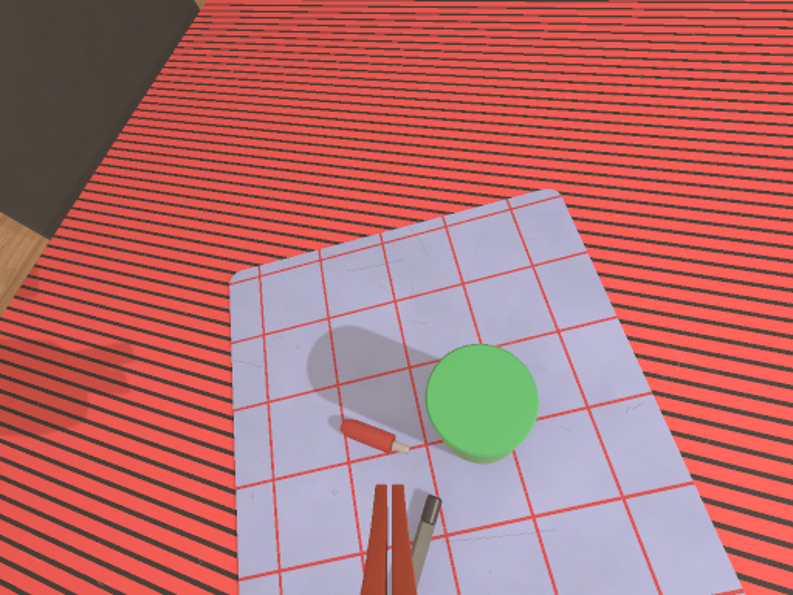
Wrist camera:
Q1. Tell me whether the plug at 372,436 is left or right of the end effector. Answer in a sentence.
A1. With the gripper as reference, the plug at 372,436 sits to the left.

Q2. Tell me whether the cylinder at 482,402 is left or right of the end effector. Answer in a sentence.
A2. With the gripper as reference, the cylinder at 482,402 sits to the right.

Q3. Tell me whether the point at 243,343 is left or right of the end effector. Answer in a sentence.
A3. With the gripper as reference, the point at 243,343 sits to the left.

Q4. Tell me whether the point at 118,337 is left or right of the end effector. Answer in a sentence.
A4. With the gripper as reference, the point at 118,337 sits to the left.

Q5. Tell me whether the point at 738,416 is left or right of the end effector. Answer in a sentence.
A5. With the gripper as reference, the point at 738,416 sits to the right.

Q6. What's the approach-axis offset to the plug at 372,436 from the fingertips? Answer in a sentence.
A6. Ignoring sideways offset, the plug at 372,436 is ahead of the fingertips along the gripper's pointing direction by 154 millimetres.

